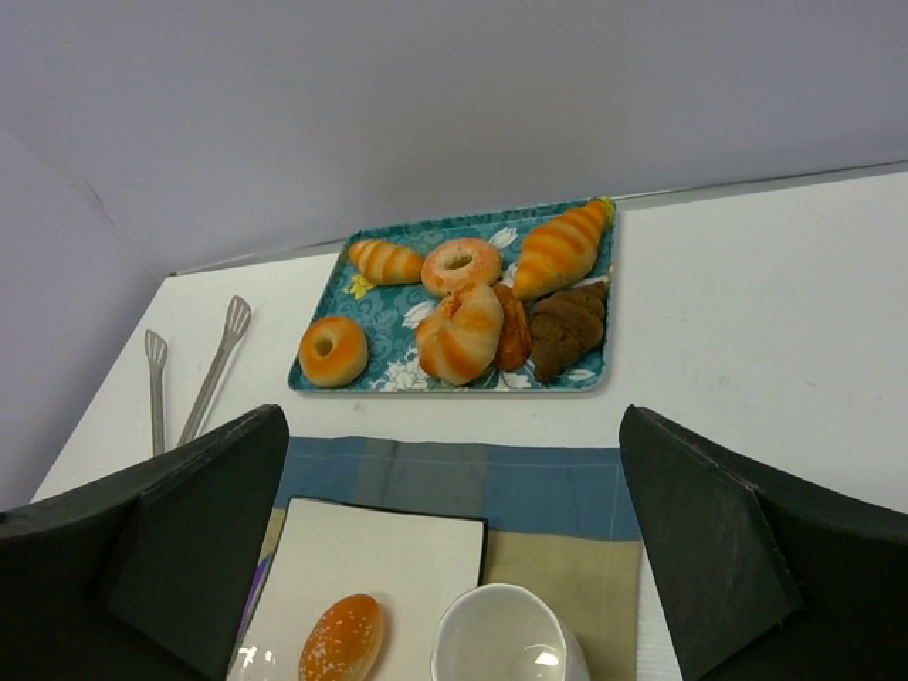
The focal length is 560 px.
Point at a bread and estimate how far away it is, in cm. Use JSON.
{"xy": [342, 640], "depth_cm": 42.4}
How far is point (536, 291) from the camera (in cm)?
58.7
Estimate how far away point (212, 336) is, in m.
0.805
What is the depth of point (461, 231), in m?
0.727
